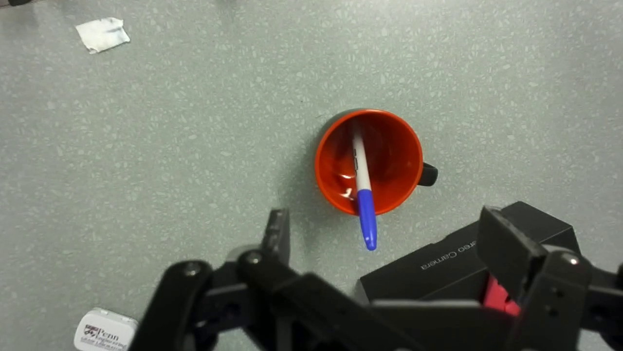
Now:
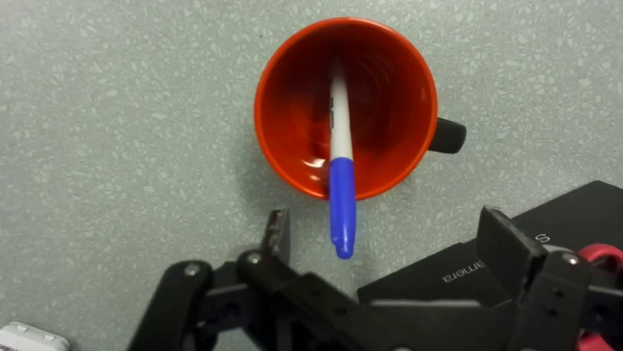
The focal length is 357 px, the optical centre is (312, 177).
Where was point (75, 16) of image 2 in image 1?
[172, 84]
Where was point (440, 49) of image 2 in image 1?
[420, 113]
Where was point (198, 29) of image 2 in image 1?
[259, 96]
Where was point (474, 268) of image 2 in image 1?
[441, 259]
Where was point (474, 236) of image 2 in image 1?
[441, 238]
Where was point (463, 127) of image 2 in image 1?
[437, 170]
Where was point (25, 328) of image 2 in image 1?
[106, 312]
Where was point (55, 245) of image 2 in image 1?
[136, 247]
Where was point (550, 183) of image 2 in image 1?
[490, 202]
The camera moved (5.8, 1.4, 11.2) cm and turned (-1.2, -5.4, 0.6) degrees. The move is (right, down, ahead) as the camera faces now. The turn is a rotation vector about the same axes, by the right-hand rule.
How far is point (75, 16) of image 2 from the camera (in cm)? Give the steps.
In image 1: (172, 84)
Lens distortion: small
Without the rotation = (172, 84) rotated by (1.2, 5.4, -0.6) degrees = (208, 80)
Disparity in x = 208 - 75 = 133 px
Pixels from centre = 208 - 312 = -104 px
Depth = (focal length * move right - pixels from centre * move ahead) / disparity = (357 * 5.8 - (-104) * 11.2) / 133 = (2070.6 - (-1164.8)) / 133 = 3235.4 / 133 = 24.3 cm
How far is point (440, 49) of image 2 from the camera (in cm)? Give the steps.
In image 1: (420, 113)
Lens distortion: small
Without the rotation = (420, 113) rotated by (1.2, 5.4, -0.6) degrees = (458, 102)
Disparity in y = 102 - 49 = 53 px
Pixels from centre = 102 - 177 = -75 px
Depth = (focal length * move down - pixels from centre * move ahead) / disparity = (357 * 1.4 - (-75) * 11.2) / 53 = (499.8 - (-840)) / 53 = 1339.8 / 53 = 25.3 cm
